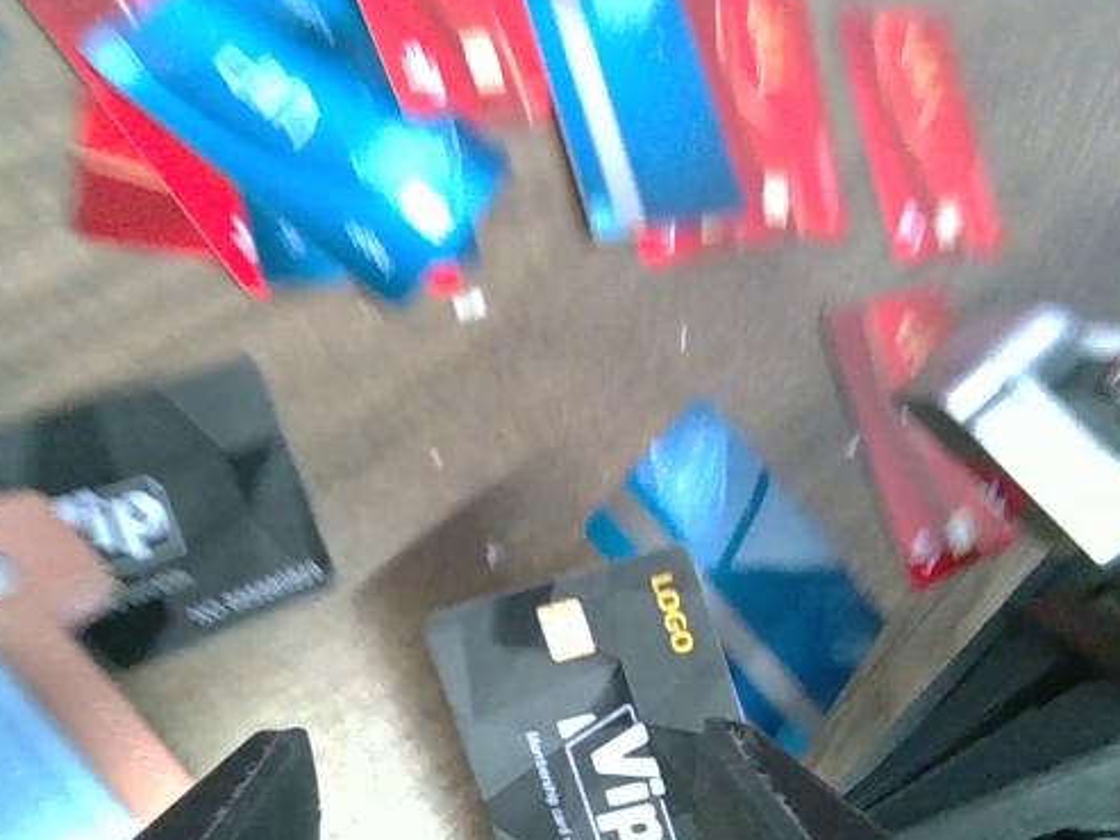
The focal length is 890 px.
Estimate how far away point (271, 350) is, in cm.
19.5
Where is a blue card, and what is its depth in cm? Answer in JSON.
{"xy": [798, 627], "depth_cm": 23.8}
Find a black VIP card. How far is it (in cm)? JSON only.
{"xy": [178, 475], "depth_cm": 18.2}
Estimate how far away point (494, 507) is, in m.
0.209
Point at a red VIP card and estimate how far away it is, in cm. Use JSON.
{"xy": [934, 191], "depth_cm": 29.1}
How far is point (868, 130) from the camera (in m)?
0.284
